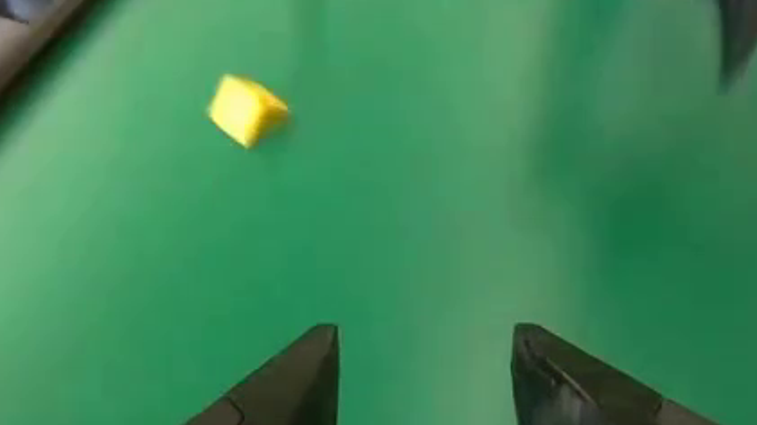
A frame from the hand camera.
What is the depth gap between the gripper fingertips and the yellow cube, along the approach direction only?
Still 10.7 inches.
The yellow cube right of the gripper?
nope
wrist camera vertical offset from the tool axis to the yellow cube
Roughly 0.6 inches up.
